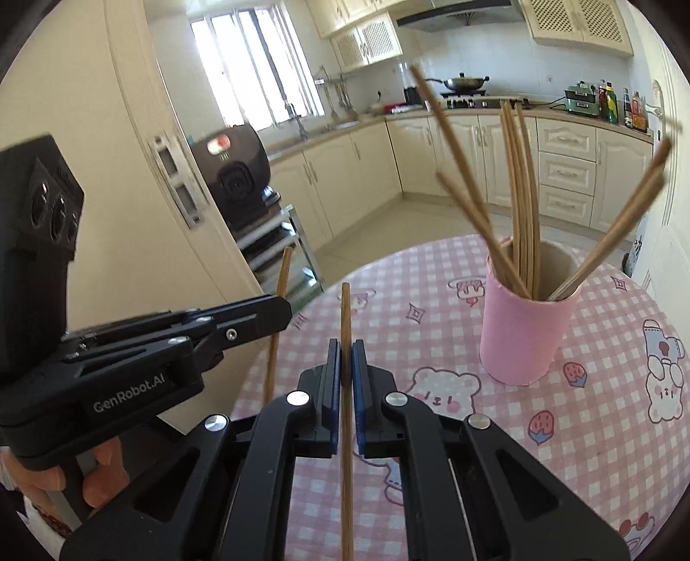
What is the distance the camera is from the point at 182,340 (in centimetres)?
7.2

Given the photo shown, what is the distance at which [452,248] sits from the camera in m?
0.378

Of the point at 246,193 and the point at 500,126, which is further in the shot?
the point at 500,126

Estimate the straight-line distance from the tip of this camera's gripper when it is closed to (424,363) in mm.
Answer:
149

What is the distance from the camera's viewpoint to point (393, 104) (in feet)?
6.863

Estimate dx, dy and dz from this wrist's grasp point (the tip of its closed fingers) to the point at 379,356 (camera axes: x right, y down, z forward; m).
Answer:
(0.036, 0.043, 0.143)

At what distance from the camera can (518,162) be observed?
17.3cm

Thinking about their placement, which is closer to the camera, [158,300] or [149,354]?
[149,354]

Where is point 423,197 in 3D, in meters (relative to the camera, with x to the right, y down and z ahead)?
(0.669, -0.699, 2.103)

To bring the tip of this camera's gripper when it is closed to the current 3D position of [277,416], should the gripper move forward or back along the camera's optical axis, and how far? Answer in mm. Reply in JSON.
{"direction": "back", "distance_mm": 60}

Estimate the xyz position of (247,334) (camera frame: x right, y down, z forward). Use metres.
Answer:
(-0.045, 0.024, 0.115)

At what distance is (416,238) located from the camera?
171.9 cm

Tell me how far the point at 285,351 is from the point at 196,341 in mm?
238

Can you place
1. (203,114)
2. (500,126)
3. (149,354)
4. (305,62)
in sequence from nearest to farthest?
1. (149,354)
2. (500,126)
3. (203,114)
4. (305,62)

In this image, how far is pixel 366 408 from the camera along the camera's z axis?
0.247 ft

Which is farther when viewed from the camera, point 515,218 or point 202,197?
point 202,197

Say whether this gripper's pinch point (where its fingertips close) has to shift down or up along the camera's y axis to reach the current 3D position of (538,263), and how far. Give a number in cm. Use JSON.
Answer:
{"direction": "up", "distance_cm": 5.1}

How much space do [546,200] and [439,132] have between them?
2.896 feet

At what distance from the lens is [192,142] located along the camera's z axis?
145.3 cm

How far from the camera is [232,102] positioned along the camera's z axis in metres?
1.612

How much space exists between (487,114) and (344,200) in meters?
1.182

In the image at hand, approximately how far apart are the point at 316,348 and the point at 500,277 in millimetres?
216

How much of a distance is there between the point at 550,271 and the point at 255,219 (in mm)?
833

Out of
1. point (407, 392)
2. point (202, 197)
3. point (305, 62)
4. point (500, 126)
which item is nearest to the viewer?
point (407, 392)

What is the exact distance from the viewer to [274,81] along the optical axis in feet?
5.761

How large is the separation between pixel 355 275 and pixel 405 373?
188mm

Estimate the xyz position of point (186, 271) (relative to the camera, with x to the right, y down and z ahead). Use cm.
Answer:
(-21.4, -1.3, 31.6)
